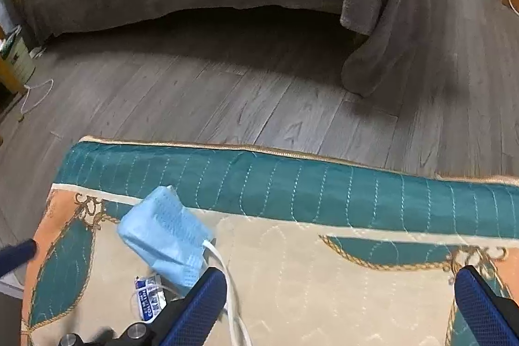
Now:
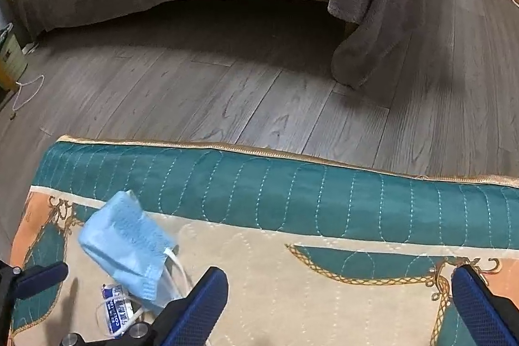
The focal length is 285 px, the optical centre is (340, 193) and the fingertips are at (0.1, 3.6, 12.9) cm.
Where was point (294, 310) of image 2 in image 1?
[327, 295]
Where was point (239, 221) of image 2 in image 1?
[276, 215]
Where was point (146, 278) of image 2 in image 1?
[188, 266]
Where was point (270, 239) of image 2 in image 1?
[304, 231]
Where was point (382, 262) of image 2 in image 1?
[405, 249]
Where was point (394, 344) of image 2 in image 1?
[416, 325]
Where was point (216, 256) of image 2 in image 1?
[253, 247]
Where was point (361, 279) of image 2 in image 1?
[387, 265]
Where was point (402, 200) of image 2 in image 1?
[420, 197]
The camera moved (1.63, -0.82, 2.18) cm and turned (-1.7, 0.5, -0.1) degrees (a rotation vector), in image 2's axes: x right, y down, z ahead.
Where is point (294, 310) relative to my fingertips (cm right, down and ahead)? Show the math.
Same point in image 1: (327, 295)
Lens distortion: too large to triangulate
Estimated depth ≈ 15.3 cm
Right of the camera ≈ -2.6 cm
Down from the camera ≈ 6.8 cm
Offset = (right, down, depth) - fingertips = (-2.6, 6.8, 15.3) - (0.1, 3.6, 12.9) = (-2.7, 3.2, 2.4) cm
Between the fingers? no
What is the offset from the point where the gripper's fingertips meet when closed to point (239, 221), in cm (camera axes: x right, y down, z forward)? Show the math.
Same point in image 1: (276, 215)
Lens distortion: too large to triangulate
Estimated depth ≈ 16.6 cm
Right of the camera ≈ -6.1 cm
Down from the camera ≈ 1.7 cm
Offset = (right, down, depth) - fingertips = (-6.1, 1.7, 16.6) - (0.1, 3.6, 12.9) = (-6.2, -1.9, 3.7) cm
Between the fingers? no
